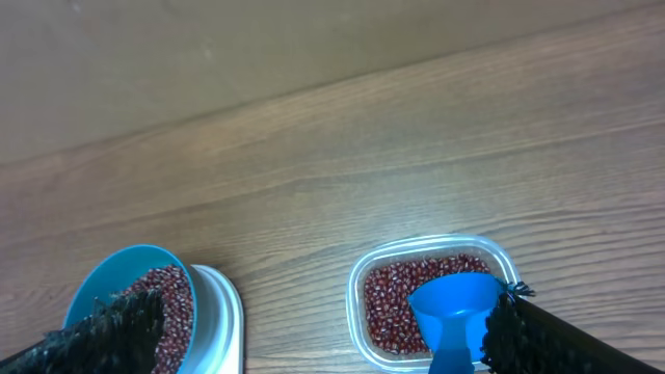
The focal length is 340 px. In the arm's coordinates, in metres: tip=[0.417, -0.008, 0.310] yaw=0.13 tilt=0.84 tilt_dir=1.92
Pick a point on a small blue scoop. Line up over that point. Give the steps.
Small blue scoop: at (453, 301)
Where the gripper would land: (393, 317)
Error right in the image ≈ 0.056 m
Error up in the image ≈ 0.012 m
Image right, in the arm's axes = (cos(yaw), sin(yaw)) = (cos(0.13), sin(0.13)) = (0.992, 0.130)
Image up, in the arm's axes = (-sin(yaw), cos(yaw)) = (-0.130, 0.992)
Move = error right × image right + error up × image up = 0.056 × (0.992, 0.130) + 0.012 × (-0.130, 0.992) = (0.054, 0.019) m
Goal = tip + move = (0.417, -0.008) + (0.054, 0.019) = (0.471, 0.011) m
Length of the move = √(0.054² + 0.019²) = 0.057 m
Already lined up (within 0.02 m)? 0.057 ≥ 0.02, so no
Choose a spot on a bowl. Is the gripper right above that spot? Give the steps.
Bowl: at (434, 245)
Where the gripper would land: (393, 317)
Error right in the image ≈ 0.046 m
Error up in the image ≈ 0.066 m
Image right, in the arm's axes = (cos(yaw), sin(yaw)) = (cos(0.13), sin(0.13)) = (0.992, 0.130)
Image up, in the arm's axes = (-sin(yaw), cos(yaw)) = (-0.130, 0.992)
Move = error right × image right + error up × image up = 0.046 × (0.992, 0.130) + 0.066 × (-0.130, 0.992) = (0.037, 0.071) m
Goal = tip + move = (0.417, -0.008) + (0.037, 0.071) = (0.454, 0.063) m
Length of the move = √(0.037² + 0.071²) = 0.080 m
Lined up (within 0.02 m)? 0.080 ≥ 0.02, so no
